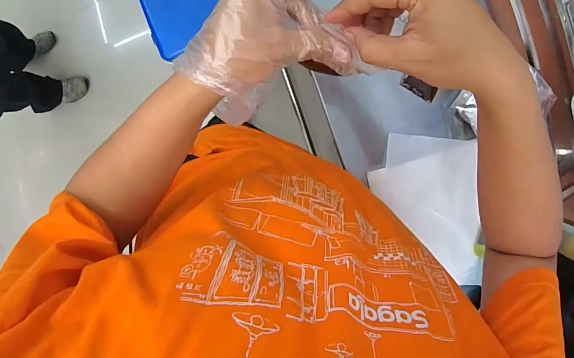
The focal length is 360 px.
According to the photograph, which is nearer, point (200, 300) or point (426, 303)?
point (200, 300)

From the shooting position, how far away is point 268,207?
1.130 ft

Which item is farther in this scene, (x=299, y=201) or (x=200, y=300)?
(x=299, y=201)

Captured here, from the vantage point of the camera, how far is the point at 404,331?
24.6 cm

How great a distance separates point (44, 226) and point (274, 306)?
0.20 m

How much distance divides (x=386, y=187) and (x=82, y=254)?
1.544 feet

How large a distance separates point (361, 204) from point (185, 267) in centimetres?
23.8

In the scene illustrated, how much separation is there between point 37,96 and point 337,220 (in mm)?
1383

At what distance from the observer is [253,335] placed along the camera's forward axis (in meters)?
0.20

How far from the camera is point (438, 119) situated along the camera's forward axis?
68.1cm

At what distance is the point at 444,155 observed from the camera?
0.56 metres

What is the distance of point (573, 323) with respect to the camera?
0.48 m

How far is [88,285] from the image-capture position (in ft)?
0.62

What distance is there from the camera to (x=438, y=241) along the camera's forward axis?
0.59m

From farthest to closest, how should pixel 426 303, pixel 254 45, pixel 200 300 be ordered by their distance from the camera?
pixel 426 303 > pixel 254 45 > pixel 200 300

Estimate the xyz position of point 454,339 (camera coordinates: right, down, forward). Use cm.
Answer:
(13.5, 13.3, 24.6)

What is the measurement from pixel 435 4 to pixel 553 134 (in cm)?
60.4

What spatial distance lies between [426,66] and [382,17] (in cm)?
7.0

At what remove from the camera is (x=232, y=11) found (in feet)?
0.79

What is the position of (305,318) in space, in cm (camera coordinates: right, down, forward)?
(1.4, 9.8, 23.6)

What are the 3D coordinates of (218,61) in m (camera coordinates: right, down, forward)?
(-0.051, -0.086, 0.250)

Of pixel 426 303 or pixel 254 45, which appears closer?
pixel 254 45

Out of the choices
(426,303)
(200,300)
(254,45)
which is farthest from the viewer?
(426,303)
